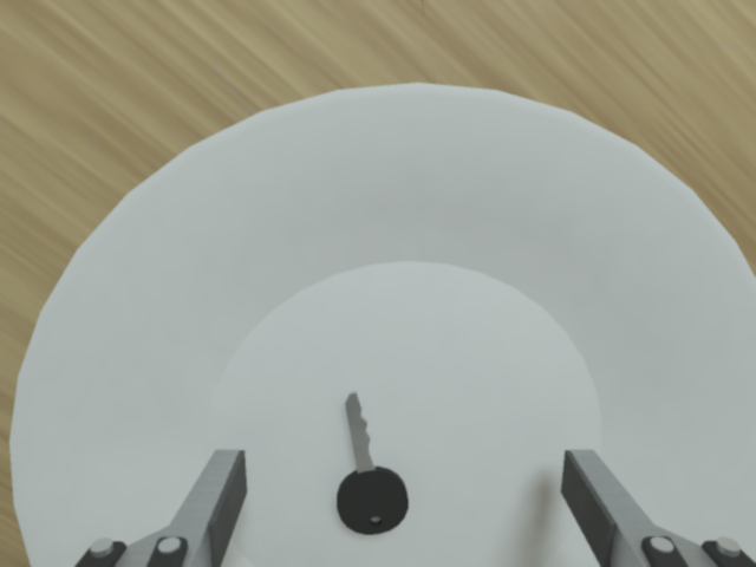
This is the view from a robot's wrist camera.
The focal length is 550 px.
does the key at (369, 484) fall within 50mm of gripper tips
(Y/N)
Y
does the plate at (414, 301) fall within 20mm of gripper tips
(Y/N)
N
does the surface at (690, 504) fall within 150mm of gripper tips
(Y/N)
Y
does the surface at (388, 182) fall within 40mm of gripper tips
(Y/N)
N
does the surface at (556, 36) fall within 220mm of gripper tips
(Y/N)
Y
